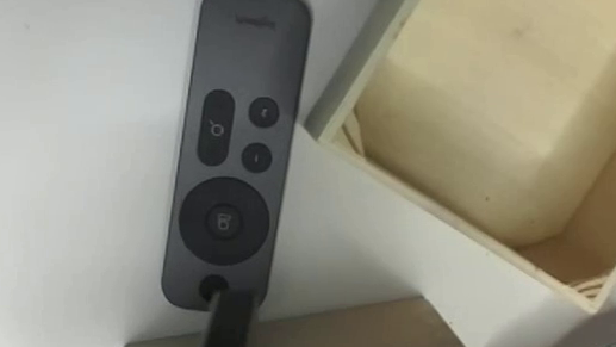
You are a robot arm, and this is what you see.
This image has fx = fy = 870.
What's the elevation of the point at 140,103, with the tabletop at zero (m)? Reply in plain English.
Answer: Relative to the tabletop, the height of the point at 140,103 is 0.00 m.
